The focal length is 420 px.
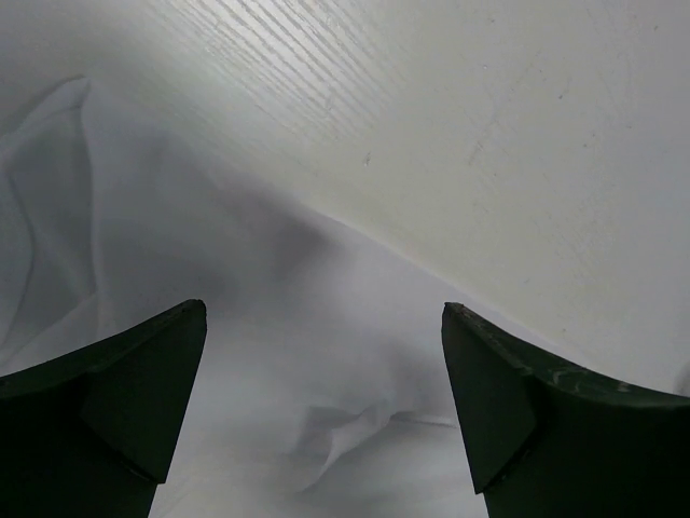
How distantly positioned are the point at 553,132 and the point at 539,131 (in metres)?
0.011

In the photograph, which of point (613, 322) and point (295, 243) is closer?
point (295, 243)

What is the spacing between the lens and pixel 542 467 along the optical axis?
7.5 cm

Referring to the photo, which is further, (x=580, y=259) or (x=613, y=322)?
(x=613, y=322)

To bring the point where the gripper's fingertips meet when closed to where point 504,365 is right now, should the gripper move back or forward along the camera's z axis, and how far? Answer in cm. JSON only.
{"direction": "back", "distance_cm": 5.7}

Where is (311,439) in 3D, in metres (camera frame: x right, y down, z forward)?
(-0.017, 0.119, 0.284)

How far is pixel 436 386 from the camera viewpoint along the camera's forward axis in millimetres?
314

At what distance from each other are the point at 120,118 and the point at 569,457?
0.167m

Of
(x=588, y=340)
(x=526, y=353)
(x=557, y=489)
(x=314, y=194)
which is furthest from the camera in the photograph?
(x=588, y=340)

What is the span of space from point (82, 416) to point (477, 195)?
0.216m

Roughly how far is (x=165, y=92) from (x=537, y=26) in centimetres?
17.5

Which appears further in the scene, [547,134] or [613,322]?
[613,322]

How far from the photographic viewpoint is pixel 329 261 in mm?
220

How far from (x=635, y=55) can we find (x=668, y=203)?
0.462 feet

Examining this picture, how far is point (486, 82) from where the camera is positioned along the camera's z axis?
20.6cm

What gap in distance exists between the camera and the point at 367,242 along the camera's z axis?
0.224 meters

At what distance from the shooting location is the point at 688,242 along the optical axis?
0.364m

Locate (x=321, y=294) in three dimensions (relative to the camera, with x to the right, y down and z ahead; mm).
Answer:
(-8, 17, 229)

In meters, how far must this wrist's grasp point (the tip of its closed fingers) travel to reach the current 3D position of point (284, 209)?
0.065

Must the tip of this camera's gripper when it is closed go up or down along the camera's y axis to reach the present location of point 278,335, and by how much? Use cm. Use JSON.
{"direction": "down", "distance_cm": 2.2}

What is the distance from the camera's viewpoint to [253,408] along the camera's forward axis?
25.0cm

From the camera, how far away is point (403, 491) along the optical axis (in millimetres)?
372

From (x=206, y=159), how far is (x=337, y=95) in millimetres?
62

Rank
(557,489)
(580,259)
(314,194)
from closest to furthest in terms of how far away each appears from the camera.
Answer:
(557,489) < (314,194) < (580,259)

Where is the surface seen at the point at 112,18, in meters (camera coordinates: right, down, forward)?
(-0.074, -0.081, 0.138)

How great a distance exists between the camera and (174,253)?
0.185 meters

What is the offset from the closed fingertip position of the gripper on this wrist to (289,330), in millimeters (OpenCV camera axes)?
(-21, 20, 82)
